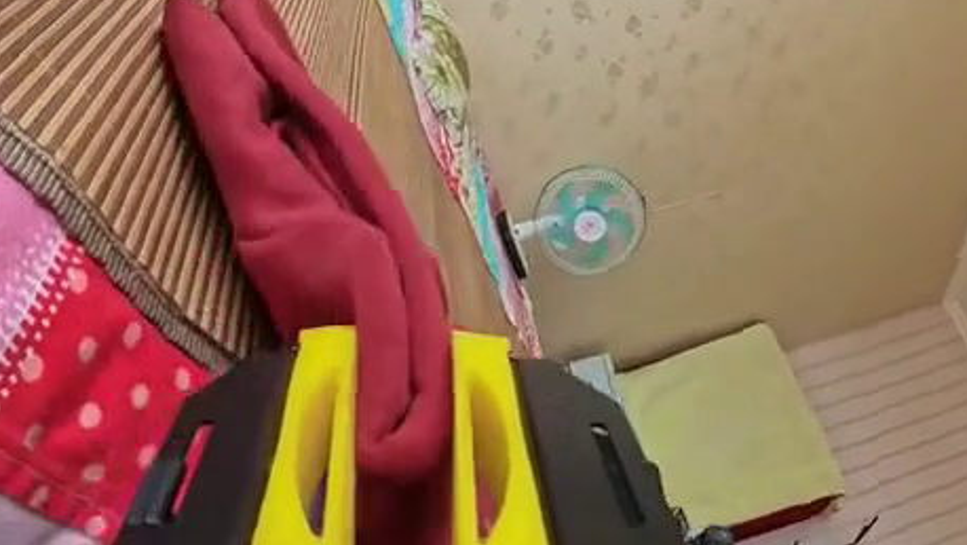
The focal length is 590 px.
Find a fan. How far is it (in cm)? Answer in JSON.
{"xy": [592, 216], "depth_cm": 214.0}
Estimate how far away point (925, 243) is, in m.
2.724
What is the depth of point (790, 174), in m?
2.382
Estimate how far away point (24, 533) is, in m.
0.199
